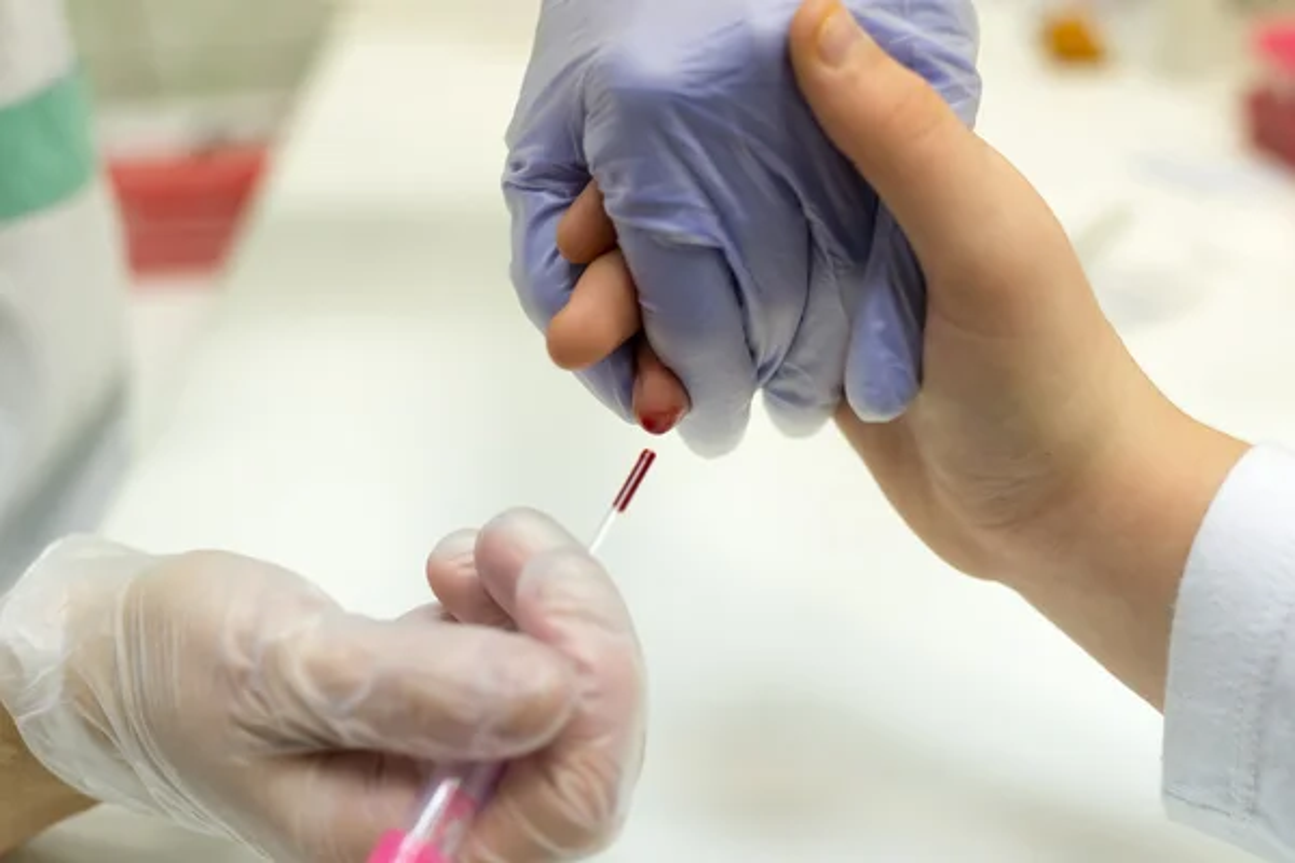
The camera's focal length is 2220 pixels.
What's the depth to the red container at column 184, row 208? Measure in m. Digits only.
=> 0.992
